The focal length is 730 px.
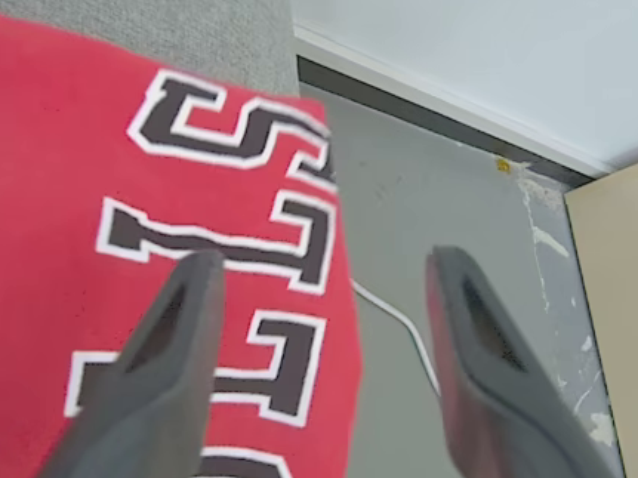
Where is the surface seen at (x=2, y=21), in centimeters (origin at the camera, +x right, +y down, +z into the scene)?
(-8.1, -5.6, 18.8)

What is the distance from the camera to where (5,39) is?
0.19 metres

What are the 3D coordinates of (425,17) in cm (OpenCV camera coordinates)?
(9.6, -20.1, 64.6)

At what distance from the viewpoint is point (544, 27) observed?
2.172ft

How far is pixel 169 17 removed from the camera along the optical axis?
0.25 meters

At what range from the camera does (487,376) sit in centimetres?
8.4

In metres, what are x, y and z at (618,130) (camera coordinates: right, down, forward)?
(0.348, -0.127, 0.824)

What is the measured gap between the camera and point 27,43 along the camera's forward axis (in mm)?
190

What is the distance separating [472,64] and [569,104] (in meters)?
0.14

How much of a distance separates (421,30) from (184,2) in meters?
0.44

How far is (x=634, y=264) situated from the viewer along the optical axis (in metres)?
0.80

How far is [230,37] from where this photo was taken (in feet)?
0.88

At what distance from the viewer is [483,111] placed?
77.3 cm

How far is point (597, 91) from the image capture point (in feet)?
2.48
